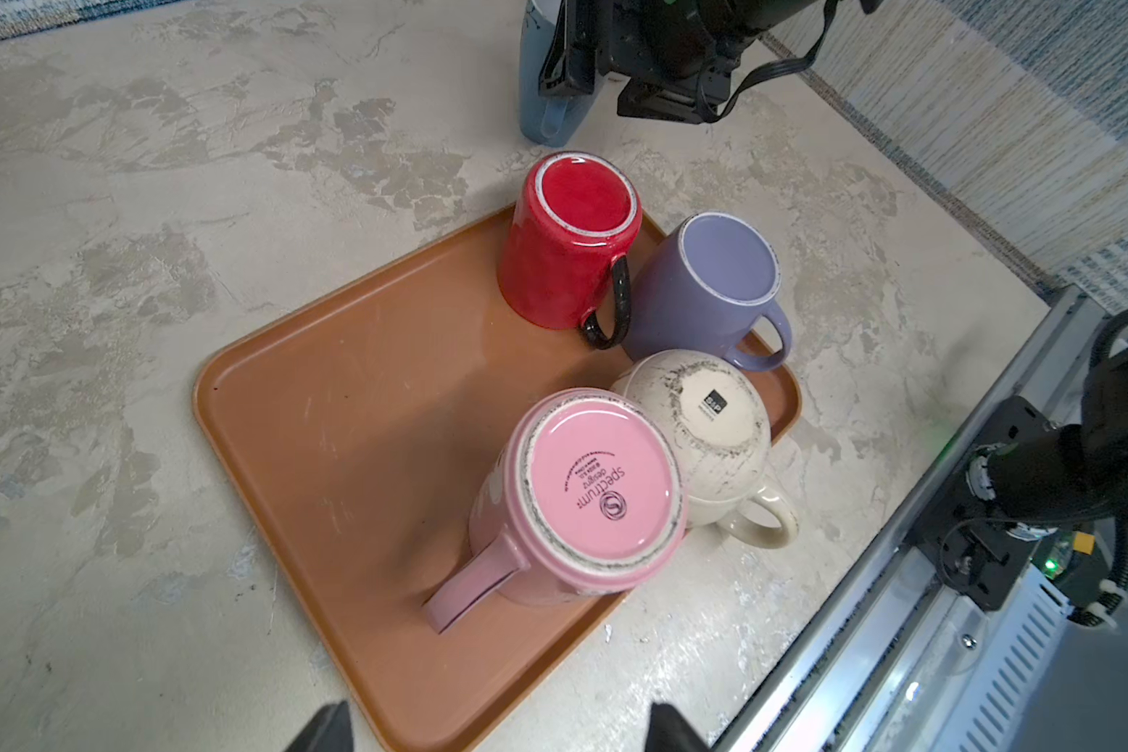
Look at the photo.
1. Please check if the red mug near (x=578, y=217)'s width goes beyond 6.2 inches.
A: Yes
B: No
B: No
2. distance the blue mug near (x=549, y=117) and the pink mug near (x=578, y=516)
A: 8.2 inches
B: 14.1 inches
C: 4.7 inches
B: 14.1 inches
